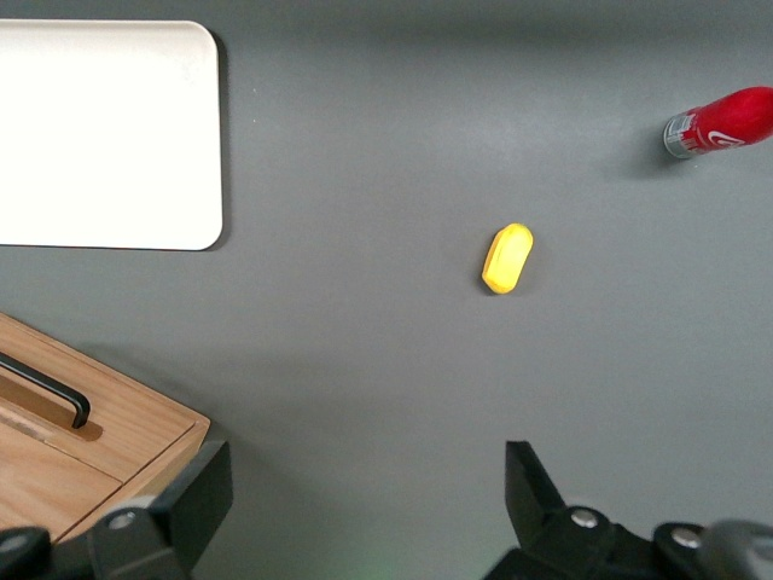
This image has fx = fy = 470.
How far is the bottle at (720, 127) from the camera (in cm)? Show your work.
True span ≈ 4.8 cm
Opposite edges: (714, 102), (726, 149)
Span in the image = √((726 - 714)² + (149 - 102)²) = 49 px
Distance = focal length × true span / span in the image = 470 × 4.8 / 49 = 46.0 cm
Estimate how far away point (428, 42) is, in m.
0.54
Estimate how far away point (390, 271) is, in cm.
57.9
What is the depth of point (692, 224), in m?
0.55
